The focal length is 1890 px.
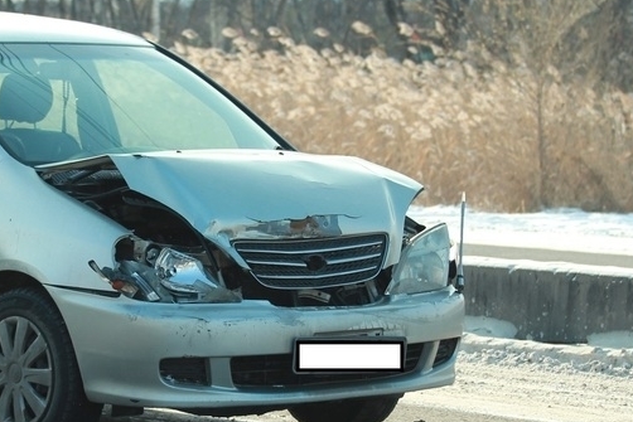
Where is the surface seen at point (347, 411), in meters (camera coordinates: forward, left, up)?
(8.34, -0.14, -0.88)

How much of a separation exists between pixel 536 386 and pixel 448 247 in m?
2.24

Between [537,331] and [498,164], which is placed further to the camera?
[498,164]

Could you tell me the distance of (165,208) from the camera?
726 cm

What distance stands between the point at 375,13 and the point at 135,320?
2891 centimetres

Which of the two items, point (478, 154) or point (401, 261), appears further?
point (478, 154)

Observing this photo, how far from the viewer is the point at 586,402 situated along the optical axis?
9552 mm

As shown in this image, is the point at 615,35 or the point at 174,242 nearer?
the point at 174,242

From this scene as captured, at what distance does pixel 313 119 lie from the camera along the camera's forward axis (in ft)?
69.9

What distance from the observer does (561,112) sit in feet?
65.1

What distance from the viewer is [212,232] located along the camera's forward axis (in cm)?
719

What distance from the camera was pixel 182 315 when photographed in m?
7.08

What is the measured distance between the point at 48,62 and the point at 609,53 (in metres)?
15.2

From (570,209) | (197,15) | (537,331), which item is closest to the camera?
(537,331)

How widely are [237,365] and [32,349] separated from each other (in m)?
0.83

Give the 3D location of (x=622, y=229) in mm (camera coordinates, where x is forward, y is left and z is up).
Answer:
(18083, -2887, -182)

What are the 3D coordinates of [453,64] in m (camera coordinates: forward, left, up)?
(21.58, -1.54, 1.65)

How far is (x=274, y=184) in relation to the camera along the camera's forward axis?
748cm

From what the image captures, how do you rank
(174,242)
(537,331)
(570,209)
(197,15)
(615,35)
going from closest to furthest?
(174,242) → (537,331) → (570,209) → (615,35) → (197,15)

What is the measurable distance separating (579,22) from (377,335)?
14446 mm

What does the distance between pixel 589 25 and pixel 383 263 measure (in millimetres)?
14406

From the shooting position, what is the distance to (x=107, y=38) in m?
8.87

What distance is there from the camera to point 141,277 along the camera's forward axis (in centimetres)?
718
